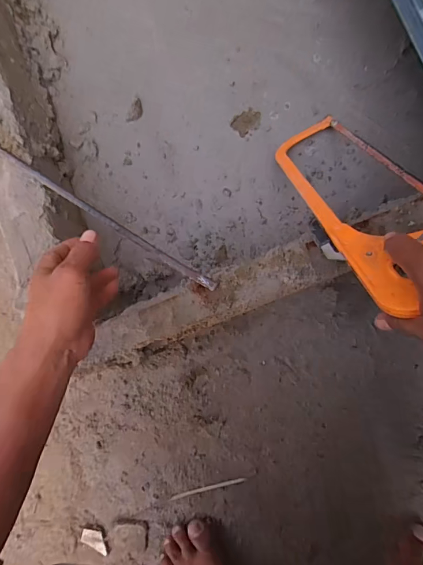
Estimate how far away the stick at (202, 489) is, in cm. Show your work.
Opposite edges: (169, 499), (246, 478)
True size ≈ 12.8 cm
Size in pixels = √((246 − 169)² + (499 − 478)²) = 80 px
Focal length ≈ 370 px
Distance = focal length × true size / size in pixels = 370 × 12.8 / 80 = 59.2 cm
